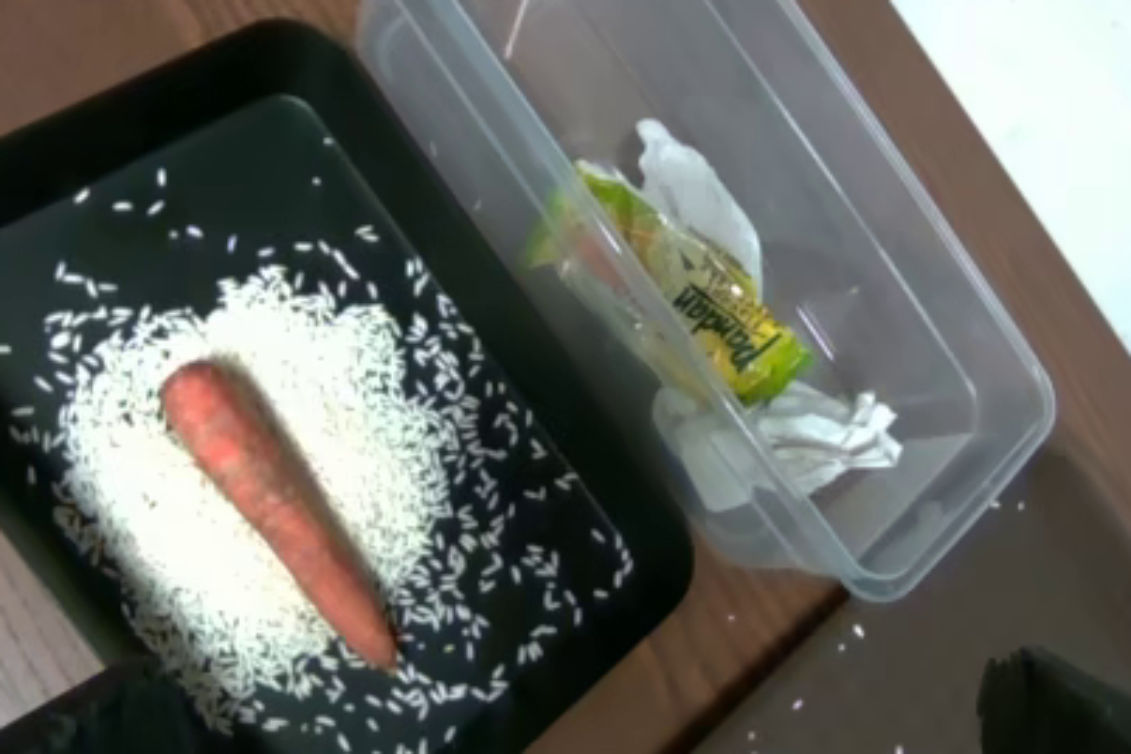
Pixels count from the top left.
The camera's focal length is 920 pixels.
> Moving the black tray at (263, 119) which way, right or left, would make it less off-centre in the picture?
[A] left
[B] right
B
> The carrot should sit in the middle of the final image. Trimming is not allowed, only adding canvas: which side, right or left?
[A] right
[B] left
B
